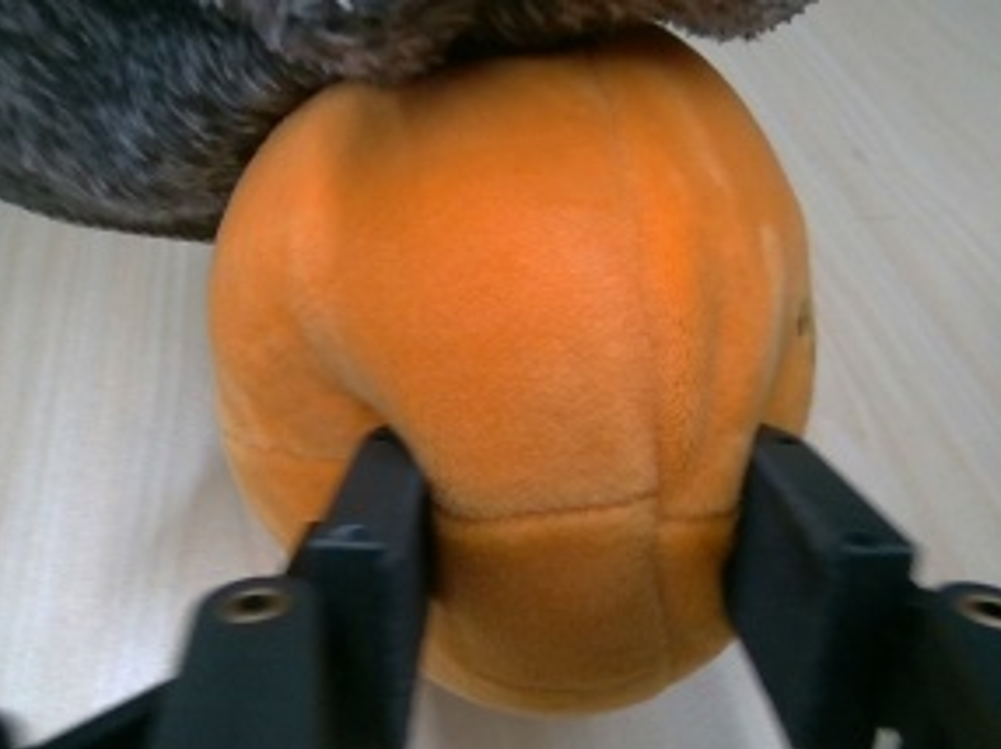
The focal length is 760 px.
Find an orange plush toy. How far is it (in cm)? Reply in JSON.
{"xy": [512, 271], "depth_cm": 7.7}
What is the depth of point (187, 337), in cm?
22.1
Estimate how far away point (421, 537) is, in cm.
7.9
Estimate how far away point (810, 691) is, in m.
0.07
